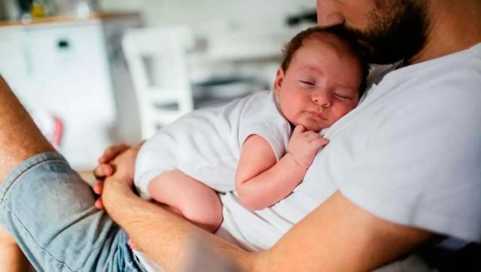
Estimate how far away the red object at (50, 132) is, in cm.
279.5
